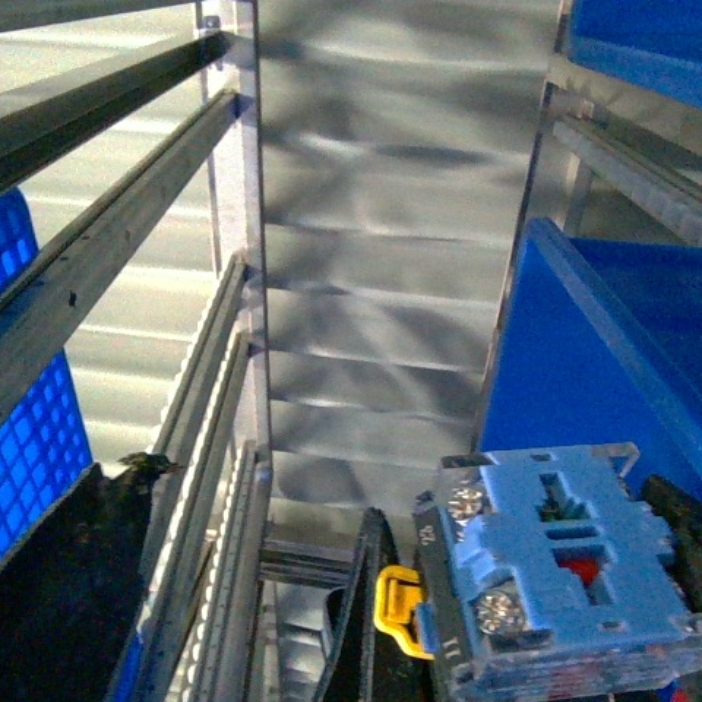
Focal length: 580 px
the red button at (585, 569) L-R distance from jaws (inches) ... 1.1 right
the red button at (585, 569) depth value (inches) ... 3.4
